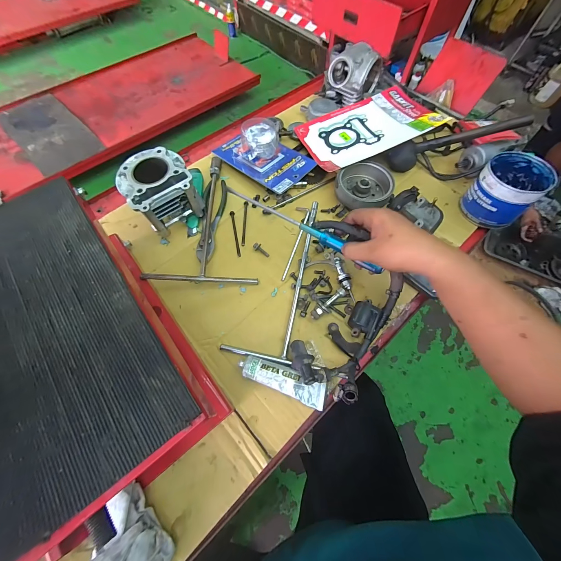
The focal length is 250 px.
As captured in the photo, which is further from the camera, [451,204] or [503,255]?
[503,255]

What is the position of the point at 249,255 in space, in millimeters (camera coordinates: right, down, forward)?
(-57, -46, 461)

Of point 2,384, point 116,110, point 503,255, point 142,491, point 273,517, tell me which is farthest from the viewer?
point 116,110

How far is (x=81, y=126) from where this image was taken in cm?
141.5

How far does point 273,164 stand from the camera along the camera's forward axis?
53.7 cm

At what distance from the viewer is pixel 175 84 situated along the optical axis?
1.664 meters

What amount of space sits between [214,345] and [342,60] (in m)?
0.690

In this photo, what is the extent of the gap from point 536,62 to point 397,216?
241.5cm

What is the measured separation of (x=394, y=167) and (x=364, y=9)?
1.298m

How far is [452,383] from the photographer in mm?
994

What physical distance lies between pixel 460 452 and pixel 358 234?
1.038 metres

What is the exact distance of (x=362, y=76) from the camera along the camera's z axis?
571 mm

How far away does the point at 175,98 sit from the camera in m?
1.538

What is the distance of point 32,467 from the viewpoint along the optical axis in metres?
0.200

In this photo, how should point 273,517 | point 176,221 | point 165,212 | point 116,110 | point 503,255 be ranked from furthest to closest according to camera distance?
1. point 116,110
2. point 503,255
3. point 273,517
4. point 176,221
5. point 165,212

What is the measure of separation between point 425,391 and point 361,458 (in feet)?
2.157

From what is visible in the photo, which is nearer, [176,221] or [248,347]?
[248,347]

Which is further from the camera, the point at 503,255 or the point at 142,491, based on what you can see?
the point at 503,255

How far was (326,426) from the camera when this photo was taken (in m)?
0.522

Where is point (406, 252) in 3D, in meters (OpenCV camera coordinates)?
(0.158, -0.034, 0.311)

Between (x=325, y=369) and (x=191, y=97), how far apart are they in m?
1.849

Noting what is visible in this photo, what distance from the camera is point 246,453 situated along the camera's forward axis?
333 mm

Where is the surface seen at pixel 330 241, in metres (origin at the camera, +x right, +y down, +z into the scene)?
(0.077, -0.060, 0.384)
